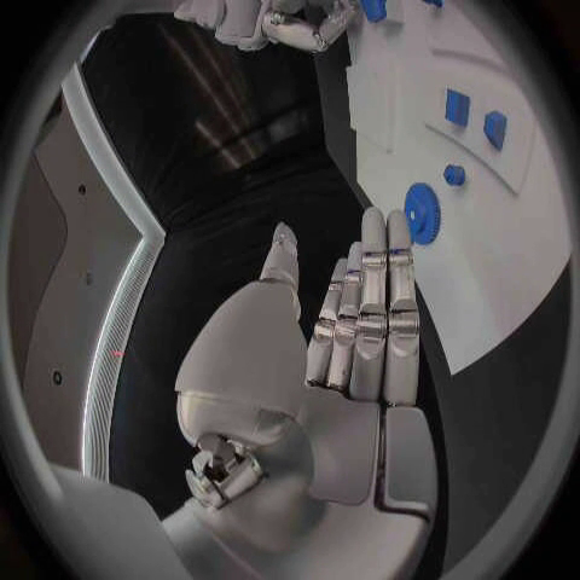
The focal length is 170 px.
The z-distance from the camera to pixel <191, 166> is 43 inches.
From the viewpoint of this photo, pixel <162, 177> is 45 inches away.
Seen from the camera, pixel <248, 139> lies at a depth of 38 inches.
The scene depth at pixel <409, 215> is 6 inches.
